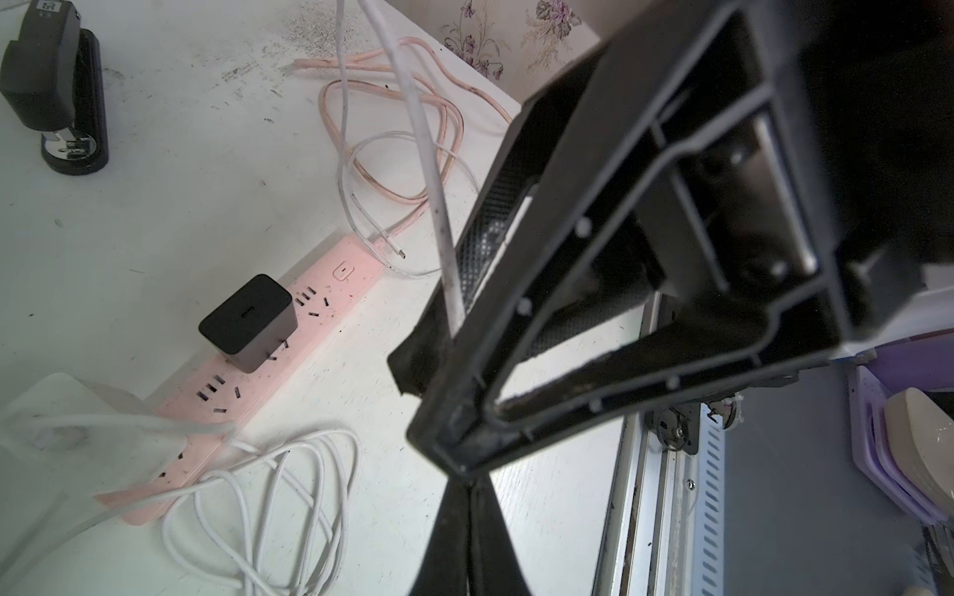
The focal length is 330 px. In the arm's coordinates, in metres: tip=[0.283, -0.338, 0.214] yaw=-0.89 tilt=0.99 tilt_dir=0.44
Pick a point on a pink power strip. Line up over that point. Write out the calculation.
Pink power strip: at (223, 394)
Spot straight below the gripper: (387, 480)
Error right in the picture ≈ -0.119 m
Error up in the picture ≈ 0.050 m
Picture right, in the arm's axes = (cos(yaw), sin(yaw)) = (cos(-0.89), sin(-0.89)) = (0.629, -0.777)
Picture up, in the arm's axes = (-sin(yaw), cos(yaw)) = (0.777, 0.629)
Move = error right * picture right + error up * picture up = -0.119 * (0.629, -0.777) + 0.050 * (0.777, 0.629) = (-0.036, 0.124) m
Goal = tip + move = (0.283, -0.338) + (-0.036, 0.124) = (0.247, -0.214) m
Distance to move = sqrt((-0.036)^2 + 0.124^2) = 0.129 m
Lined up to begin with (within 0.02 m)? 0.129 >= 0.02, so no
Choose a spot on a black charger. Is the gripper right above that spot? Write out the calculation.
Black charger: at (253, 321)
Spot straight below the gripper: (387, 480)
Error right in the picture ≈ -0.099 m
Error up in the picture ≈ 0.083 m
Picture right, in the arm's axes = (cos(yaw), sin(yaw)) = (cos(-0.89), sin(-0.89)) = (0.629, -0.777)
Picture up, in the arm's axes = (-sin(yaw), cos(yaw)) = (0.777, 0.629)
Move = error right * picture right + error up * picture up = -0.099 * (0.629, -0.777) + 0.083 * (0.777, 0.629) = (0.002, 0.129) m
Goal = tip + move = (0.283, -0.338) + (0.002, 0.129) = (0.285, -0.209) m
Distance to move = sqrt(0.002^2 + 0.129^2) = 0.129 m
Lined up (within 0.02 m)? 0.129 >= 0.02, so no
